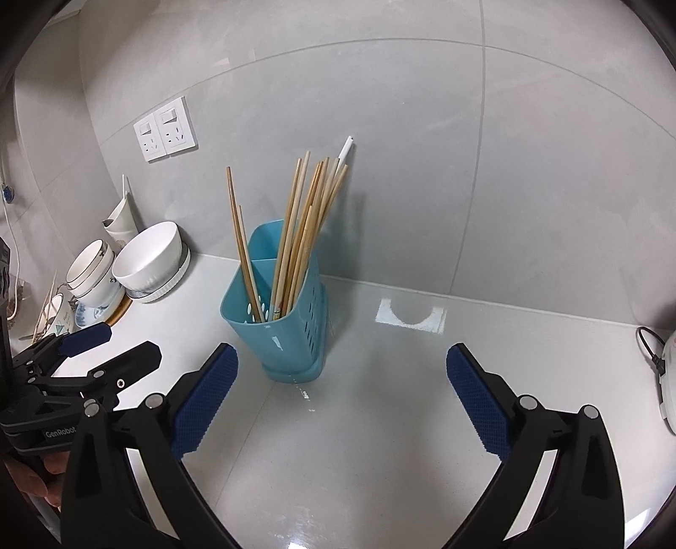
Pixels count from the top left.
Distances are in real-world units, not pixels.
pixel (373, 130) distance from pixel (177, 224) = 44.5 centimetres
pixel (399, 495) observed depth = 19.7 centimetres
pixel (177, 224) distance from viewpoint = 45.6 centimetres
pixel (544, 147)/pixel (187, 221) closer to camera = pixel (544, 147)
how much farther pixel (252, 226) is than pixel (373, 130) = 15.6 centimetres
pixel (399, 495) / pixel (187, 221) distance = 56.0 centimetres
